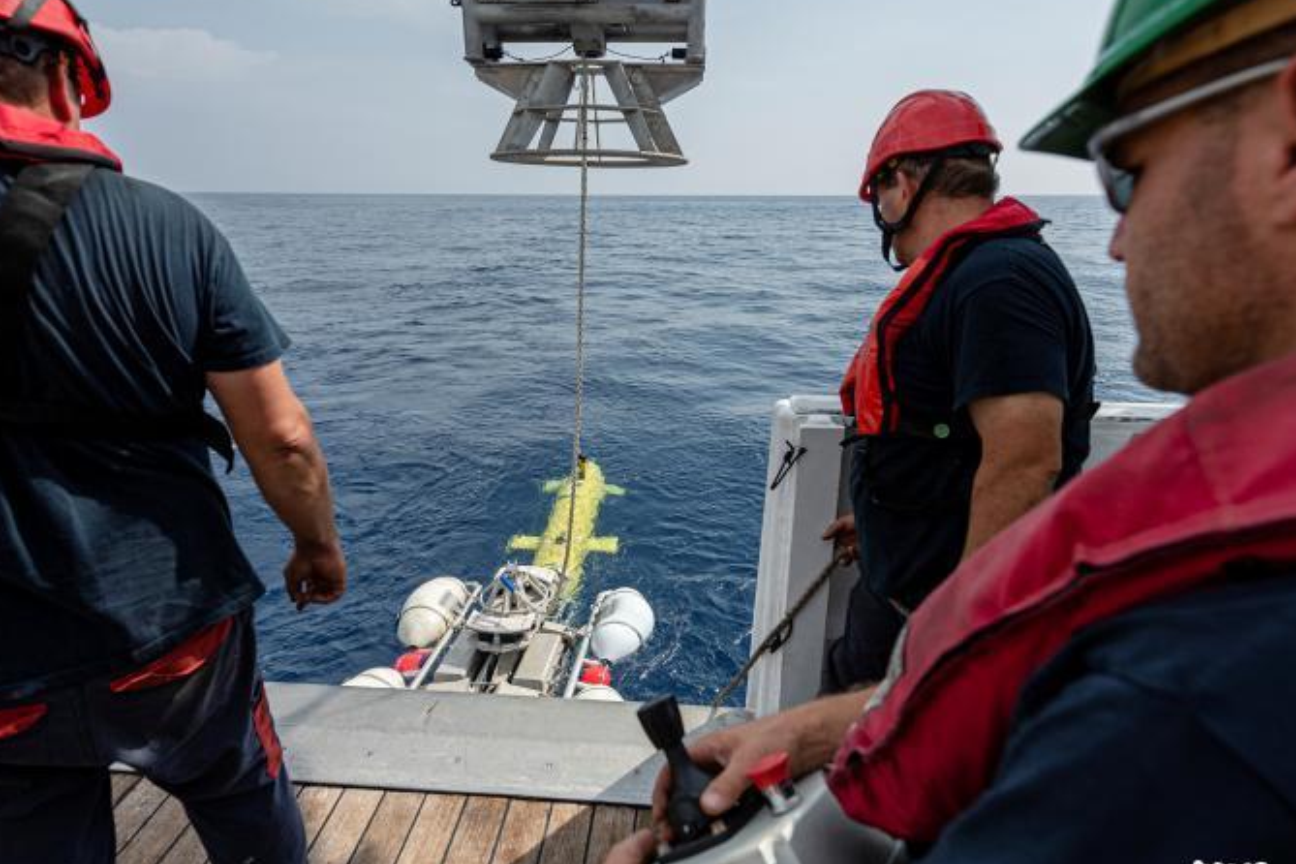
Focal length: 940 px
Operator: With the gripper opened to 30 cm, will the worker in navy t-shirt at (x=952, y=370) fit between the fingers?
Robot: No.
